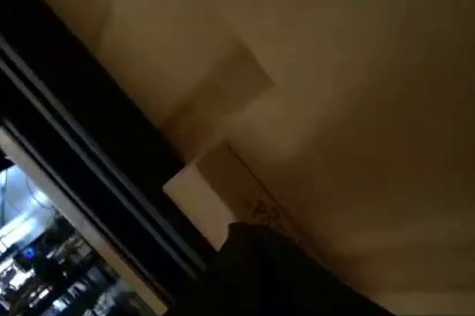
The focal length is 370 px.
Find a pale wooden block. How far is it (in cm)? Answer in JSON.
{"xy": [222, 183], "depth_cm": 10.6}
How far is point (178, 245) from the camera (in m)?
0.128
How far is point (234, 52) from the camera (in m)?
0.085
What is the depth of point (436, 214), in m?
0.078
